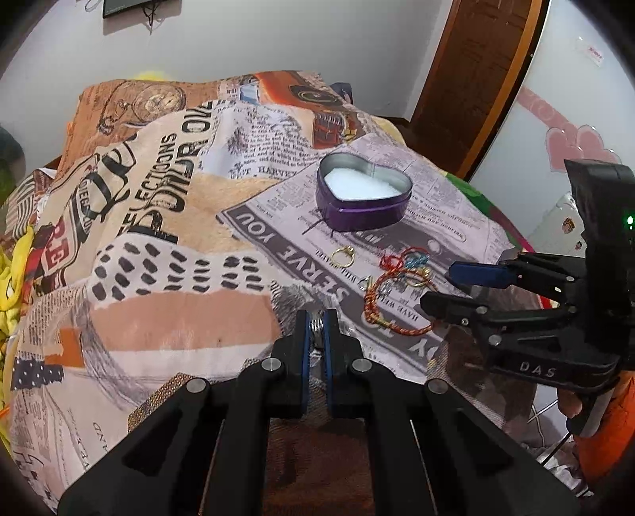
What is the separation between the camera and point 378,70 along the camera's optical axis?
1.402 m

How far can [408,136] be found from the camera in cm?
187.0

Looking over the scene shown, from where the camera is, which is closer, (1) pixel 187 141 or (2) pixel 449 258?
(2) pixel 449 258

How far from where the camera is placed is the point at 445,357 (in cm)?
13.6

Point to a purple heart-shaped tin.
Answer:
[363, 199]

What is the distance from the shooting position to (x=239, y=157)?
0.852 ft

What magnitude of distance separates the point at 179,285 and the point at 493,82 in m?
2.017

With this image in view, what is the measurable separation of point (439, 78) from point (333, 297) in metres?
2.161

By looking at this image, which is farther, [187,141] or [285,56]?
[285,56]

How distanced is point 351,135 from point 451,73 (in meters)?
1.828

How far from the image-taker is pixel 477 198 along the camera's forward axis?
0.314 meters

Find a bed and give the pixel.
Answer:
(151, 222)

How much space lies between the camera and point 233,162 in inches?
9.88

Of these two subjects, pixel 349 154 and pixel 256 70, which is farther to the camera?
pixel 256 70

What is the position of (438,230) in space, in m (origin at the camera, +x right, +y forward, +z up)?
(0.123, 0.227, 0.026)

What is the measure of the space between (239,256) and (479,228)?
256 millimetres

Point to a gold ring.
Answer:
(343,254)

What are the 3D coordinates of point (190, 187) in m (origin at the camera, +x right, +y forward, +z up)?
(-0.122, 0.204, 0.066)

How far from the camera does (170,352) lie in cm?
9.8

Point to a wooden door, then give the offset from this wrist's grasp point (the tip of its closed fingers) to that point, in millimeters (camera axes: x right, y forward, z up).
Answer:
[476,79], offset (1161, 1012, 1322)

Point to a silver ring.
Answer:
[316,324]

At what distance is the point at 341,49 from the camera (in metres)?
1.152
